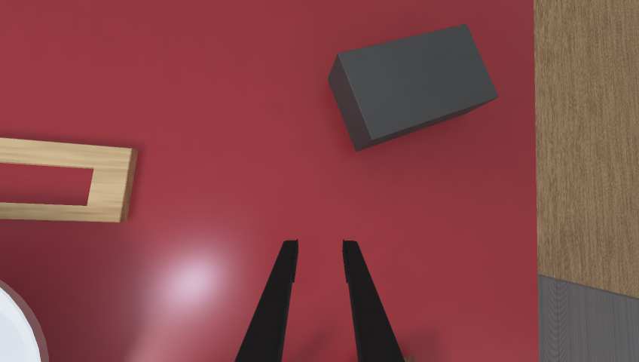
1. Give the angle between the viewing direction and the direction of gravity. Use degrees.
13
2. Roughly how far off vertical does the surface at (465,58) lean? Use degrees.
90
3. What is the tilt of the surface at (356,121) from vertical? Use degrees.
0
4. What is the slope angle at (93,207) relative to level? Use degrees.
0
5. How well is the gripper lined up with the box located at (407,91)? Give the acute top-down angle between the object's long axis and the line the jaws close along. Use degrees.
21
